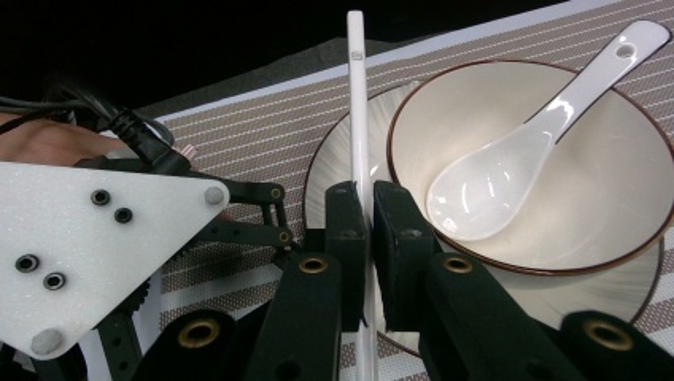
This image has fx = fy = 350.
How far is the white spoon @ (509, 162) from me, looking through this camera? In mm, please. About 177 millimetres from the camera.
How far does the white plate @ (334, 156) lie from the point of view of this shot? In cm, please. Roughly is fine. 22 centimetres from the camera.
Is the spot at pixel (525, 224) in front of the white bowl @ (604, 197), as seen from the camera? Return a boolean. False
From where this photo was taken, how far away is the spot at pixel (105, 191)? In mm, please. That's 90 millimetres.
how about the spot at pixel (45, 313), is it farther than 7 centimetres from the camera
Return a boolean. True
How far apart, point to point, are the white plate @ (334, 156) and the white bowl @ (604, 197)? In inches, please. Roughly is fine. About 6 inches apart.
